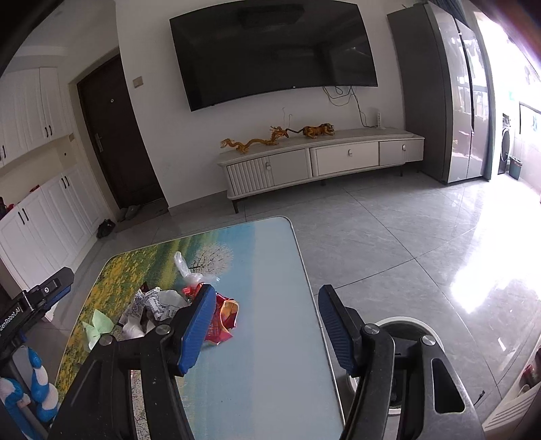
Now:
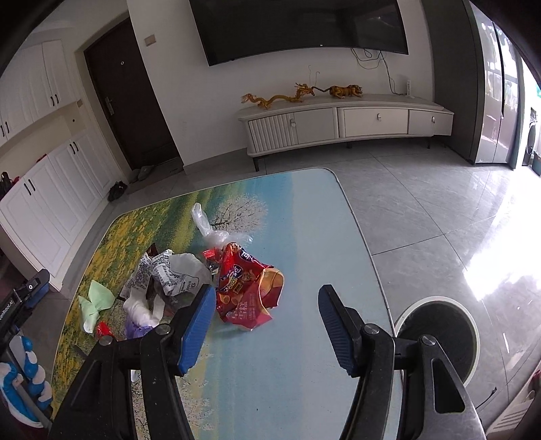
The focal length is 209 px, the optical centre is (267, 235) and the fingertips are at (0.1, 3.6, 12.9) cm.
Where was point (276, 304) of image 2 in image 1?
[234, 326]
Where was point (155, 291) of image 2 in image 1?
[147, 318]
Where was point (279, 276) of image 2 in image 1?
[235, 305]
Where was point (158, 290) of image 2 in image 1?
[150, 317]
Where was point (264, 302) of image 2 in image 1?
[225, 323]
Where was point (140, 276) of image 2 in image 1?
[135, 306]
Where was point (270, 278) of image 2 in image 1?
[229, 307]
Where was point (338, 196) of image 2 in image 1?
[291, 242]
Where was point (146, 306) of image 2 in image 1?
[140, 329]
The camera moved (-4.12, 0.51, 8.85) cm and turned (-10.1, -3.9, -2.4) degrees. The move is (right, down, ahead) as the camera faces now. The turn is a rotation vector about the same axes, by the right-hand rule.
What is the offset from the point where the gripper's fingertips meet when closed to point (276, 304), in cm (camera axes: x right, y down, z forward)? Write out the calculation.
Match in image 1: (234, 326)
Lens distortion: too large to triangulate
Depth by eye ≈ 20.3 cm
Right of the camera ≈ 0.9 cm
Down from the camera ≈ 6.9 cm
Offset = (right, down, depth) − fingertips = (0.9, 6.9, 20.3) − (0.1, 3.6, 12.9) = (0.8, 3.3, 7.4) cm
Would closing now pinch that exact spot? no
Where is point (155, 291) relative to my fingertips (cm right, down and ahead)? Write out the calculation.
Match in image 1: (147, 318)
Lens distortion: too large to triangulate
Depth by eye ≈ 26.3 cm
Right of the camera ≈ -16.2 cm
Down from the camera ≈ 8.0 cm
Offset = (right, down, depth) − fingertips = (-16.2, 8.0, 26.3) − (0.1, 3.6, 12.9) = (-16.3, 4.4, 13.4) cm
Would closing now pinch that exact spot? no
